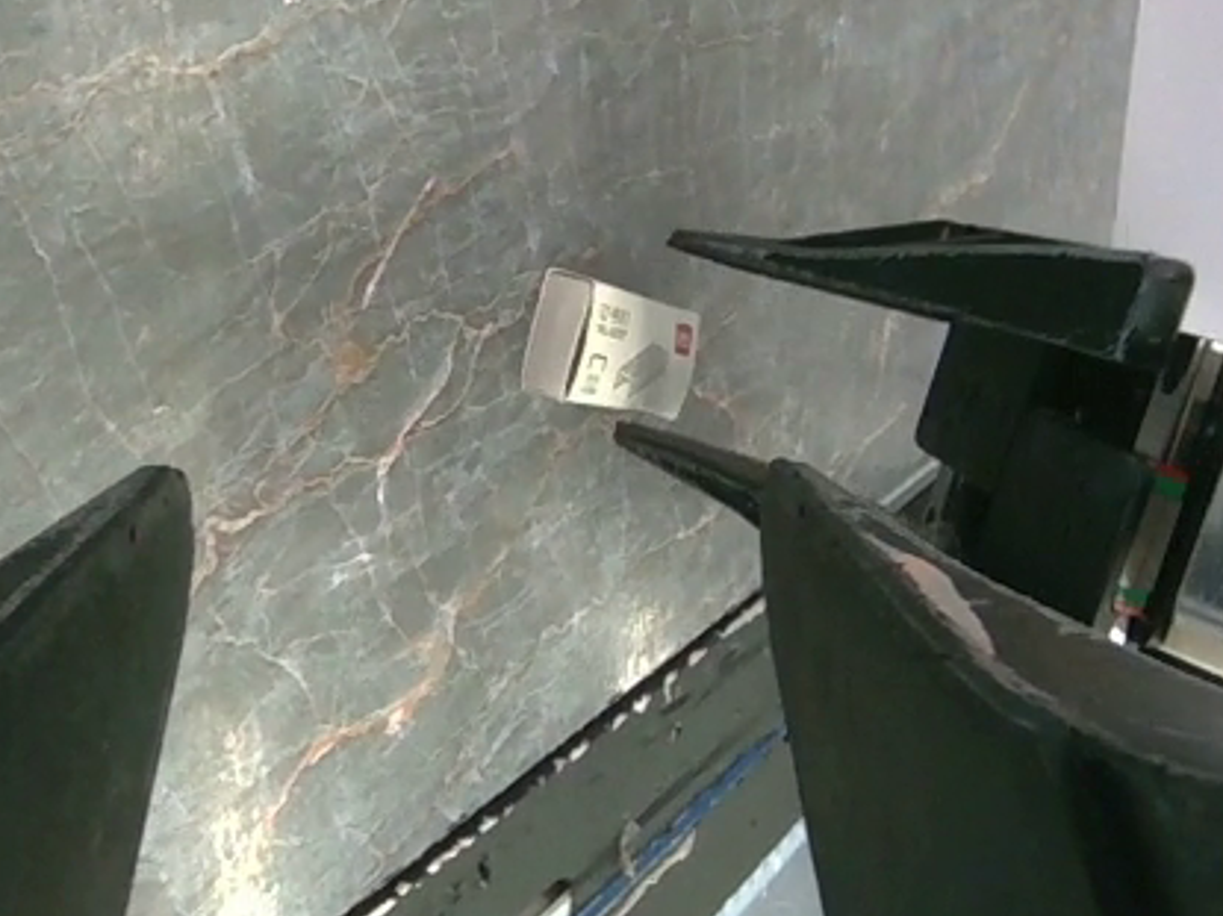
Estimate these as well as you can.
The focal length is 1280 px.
Looking at the picture, what's the actual width of the box near <617, 340>? (Unit: cm) Number only. 2.9
How far back from the lens is the box near <617, 340>? (Unit: cm) Number only. 31.6
